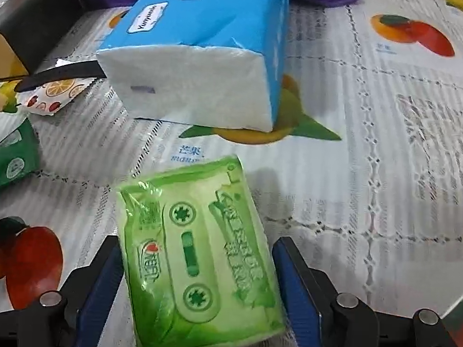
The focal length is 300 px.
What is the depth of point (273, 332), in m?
0.086
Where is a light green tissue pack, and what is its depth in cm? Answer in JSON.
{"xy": [199, 269], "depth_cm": 9.6}
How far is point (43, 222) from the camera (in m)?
0.151
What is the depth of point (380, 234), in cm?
11.4
